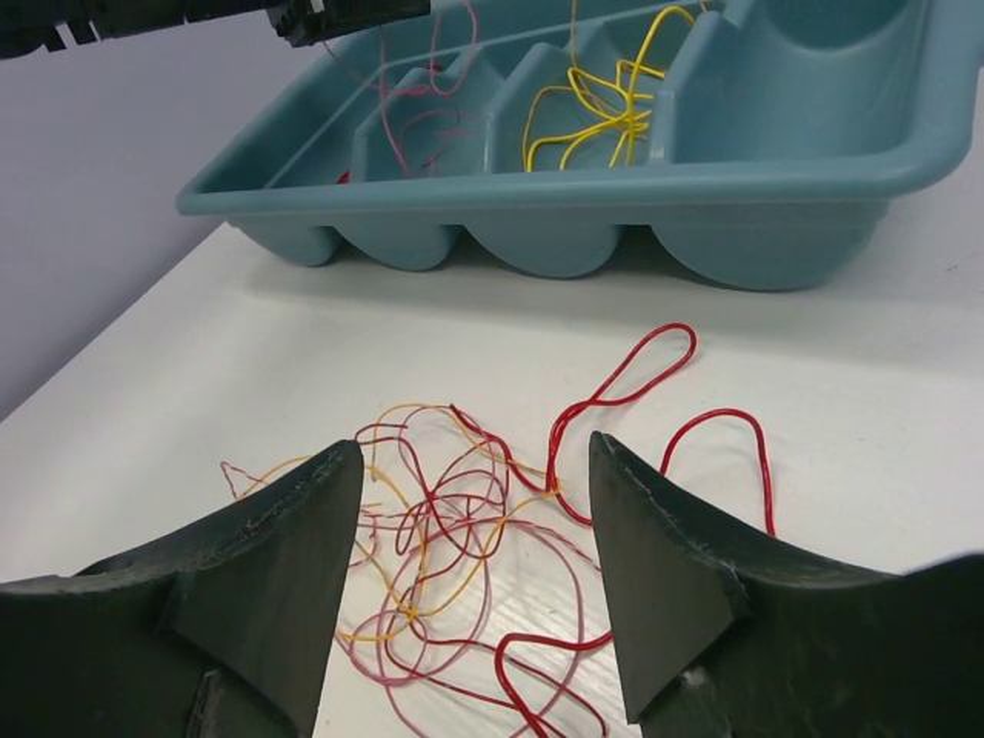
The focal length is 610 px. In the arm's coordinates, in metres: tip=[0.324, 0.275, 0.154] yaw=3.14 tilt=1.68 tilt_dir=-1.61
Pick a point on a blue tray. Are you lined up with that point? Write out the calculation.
Blue tray: pixel (804, 114)
Where the gripper would land if lowered straight down: (608, 650)
Offset right in the image: about 0.179 m
Offset up in the image: about 0.298 m
Image right, in the arm's axes = (cos(yaw), sin(yaw)) = (cos(3.14), sin(3.14)) = (-1.000, 0.002)
Image up, in the arm's axes = (-sin(yaw), cos(yaw)) = (-0.002, -1.000)
Move = offset right * image right + offset up * image up = 0.179 * (-1.000, 0.002) + 0.298 * (-0.002, -1.000) = (-0.180, -0.298) m
Goal = tip + move = (0.324, 0.275) + (-0.180, -0.298) = (0.144, -0.023) m
Length of the move = sqrt((-0.180)^2 + (-0.298)^2) = 0.348 m
Lined up (within 0.02 m)? 0.348 >= 0.02, so no
